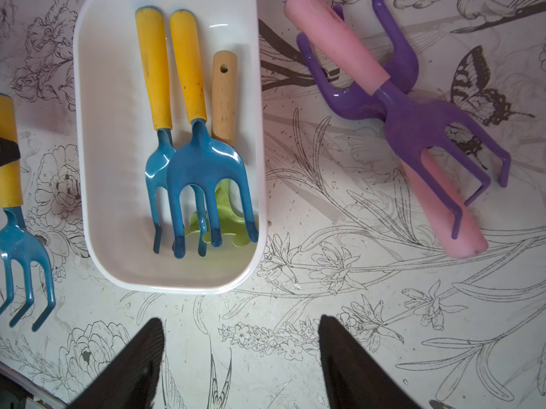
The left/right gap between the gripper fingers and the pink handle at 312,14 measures 54 millimeters right.
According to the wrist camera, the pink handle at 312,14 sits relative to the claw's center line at 129 millimeters up.
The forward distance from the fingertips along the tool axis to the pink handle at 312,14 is 159 millimeters.
